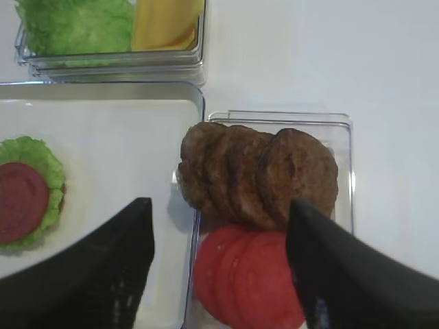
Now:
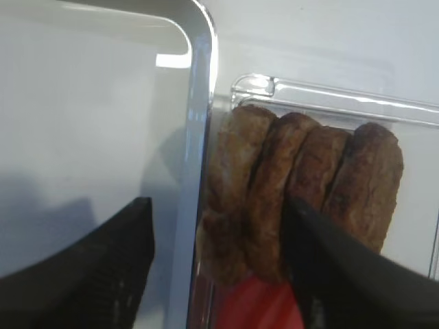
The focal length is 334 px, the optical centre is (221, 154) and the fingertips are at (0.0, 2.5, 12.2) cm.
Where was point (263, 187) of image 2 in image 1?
[212, 154]
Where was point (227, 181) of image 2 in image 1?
[188, 144]
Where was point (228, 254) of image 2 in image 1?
[191, 182]
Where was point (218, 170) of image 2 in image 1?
[184, 140]
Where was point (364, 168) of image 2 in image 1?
[278, 147]
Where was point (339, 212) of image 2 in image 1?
[262, 169]
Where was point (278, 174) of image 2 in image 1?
[221, 147]
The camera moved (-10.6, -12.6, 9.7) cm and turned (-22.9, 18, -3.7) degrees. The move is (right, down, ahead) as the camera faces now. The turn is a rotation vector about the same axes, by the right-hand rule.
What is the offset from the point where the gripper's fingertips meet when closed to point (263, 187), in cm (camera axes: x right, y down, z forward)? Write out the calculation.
Match in image 1: (212, 154)
Lens distortion: small
Without the rotation = (212, 154) rotated by (22.9, -18, 3.7) degrees = (100, 3)
Parallax in y = 3 - 187 = -184 px
Pixels from centre = 3 - 154 = -151 px
Depth = (focal length · move down - pixels from centre · move ahead) / parallax = (334 · (-12.6) - (-151) · 9.7) / (-184) = (-4208.4 - (-1464.7)) / (-184) = -2743.7 / (-184) = 14.9 cm
Right of the camera = (x - centre x) · depth / focal length = (263 - 221) · 14.9 / 334 = 1.9 cm
Down from the camera = (y - centre y) · depth / focal length = (187 - 154) · 14.9 / 334 = 1.5 cm
Offset = (right, down, depth) - fingertips = (1.9, 1.5, 14.9) - (0.0, 2.5, 12.2) = (1.9, -1.0, 2.7) cm
If I closed now, would that point be between the fingertips? no
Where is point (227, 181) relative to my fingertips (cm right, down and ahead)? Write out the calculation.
Match in image 1: (188, 144)
Lens distortion: small
Without the rotation = (188, 144) rotated by (22.9, -18, 3.7) degrees = (69, -15)
Parallax in y = -15 - 181 = -196 px
Pixels from centre = -15 - 154 = -169 px
Depth = (focal length · move down - pixels from centre · move ahead) / parallax = (334 · (-12.6) - (-169) · 9.7) / (-196) = (-4208.4 - (-1639.3)) / (-196) = -2569.1 / (-196) = 13.1 cm
Right of the camera = (x - centre x) · depth / focal length = (227 - 221) · 13.1 / 334 = 0.2 cm
Down from the camera = (y - centre y) · depth / focal length = (181 - 154) · 13.1 / 334 = 1.1 cm
Offset = (right, down, depth) - fingertips = (0.2, 1.1, 13.1) - (0.0, 2.5, 12.2) = (0.2, -1.4, 0.9) cm
If I closed now, would that point be between the fingertips? maybe
